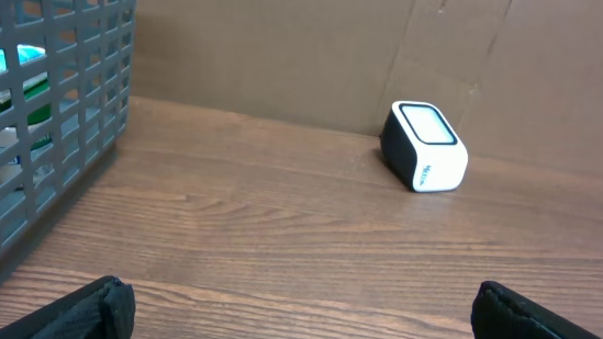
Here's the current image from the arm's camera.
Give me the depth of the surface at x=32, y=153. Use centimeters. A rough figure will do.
25 cm
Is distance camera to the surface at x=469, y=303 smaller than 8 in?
no
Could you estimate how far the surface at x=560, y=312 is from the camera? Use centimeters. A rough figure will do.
35 cm
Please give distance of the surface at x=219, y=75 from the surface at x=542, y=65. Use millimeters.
528 mm
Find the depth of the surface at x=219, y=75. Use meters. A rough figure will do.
0.59 m
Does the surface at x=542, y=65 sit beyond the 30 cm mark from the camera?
yes
